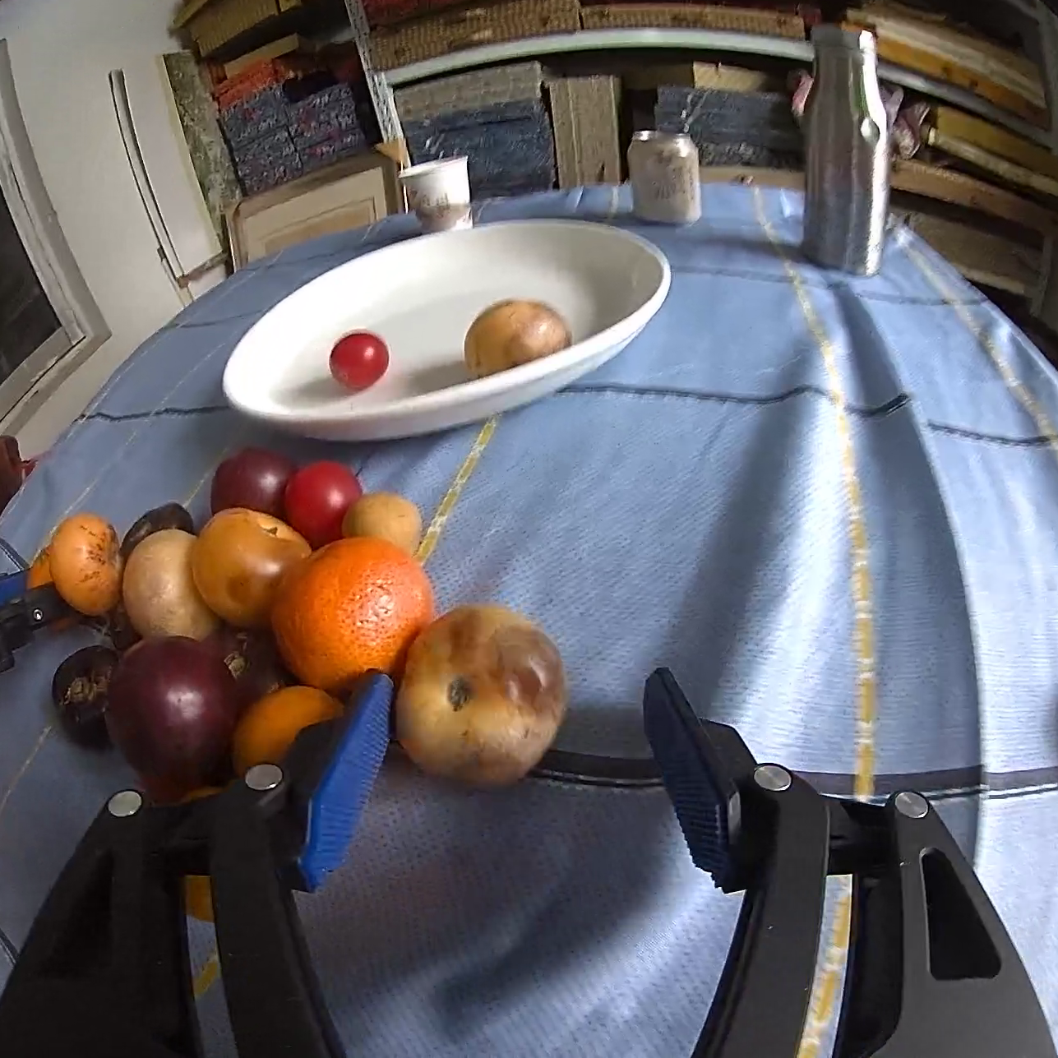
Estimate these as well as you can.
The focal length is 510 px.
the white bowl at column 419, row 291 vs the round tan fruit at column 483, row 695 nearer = round tan fruit
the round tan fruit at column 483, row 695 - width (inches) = 1.5
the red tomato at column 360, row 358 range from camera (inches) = 8.9
